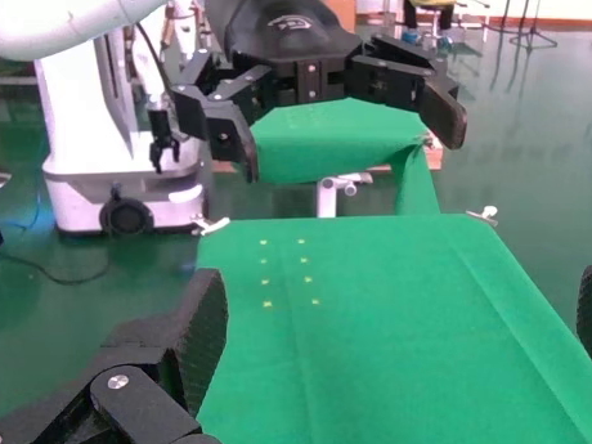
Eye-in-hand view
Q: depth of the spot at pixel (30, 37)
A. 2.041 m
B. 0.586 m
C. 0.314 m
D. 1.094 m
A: B.
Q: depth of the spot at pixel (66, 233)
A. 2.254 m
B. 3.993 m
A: A.
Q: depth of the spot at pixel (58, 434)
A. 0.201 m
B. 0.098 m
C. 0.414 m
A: B.
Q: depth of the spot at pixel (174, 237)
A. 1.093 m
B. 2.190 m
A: B.
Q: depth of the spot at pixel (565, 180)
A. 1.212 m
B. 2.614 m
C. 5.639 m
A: B.
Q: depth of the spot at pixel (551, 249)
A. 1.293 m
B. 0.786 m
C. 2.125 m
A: C.
